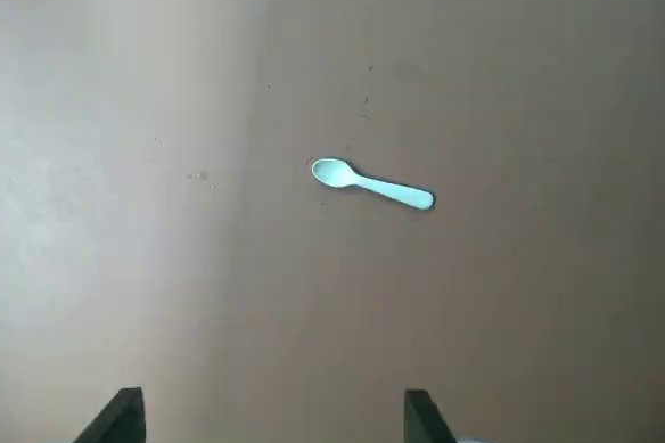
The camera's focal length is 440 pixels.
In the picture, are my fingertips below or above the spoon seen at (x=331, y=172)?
In the picture, the fingertips are below the spoon seen at (x=331, y=172).
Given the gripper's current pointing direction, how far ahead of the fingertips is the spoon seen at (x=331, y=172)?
About 15.9 inches.
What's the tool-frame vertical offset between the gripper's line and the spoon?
Move 3.6 inches up.
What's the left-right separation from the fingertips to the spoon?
1.7 inches to the right, approximately.
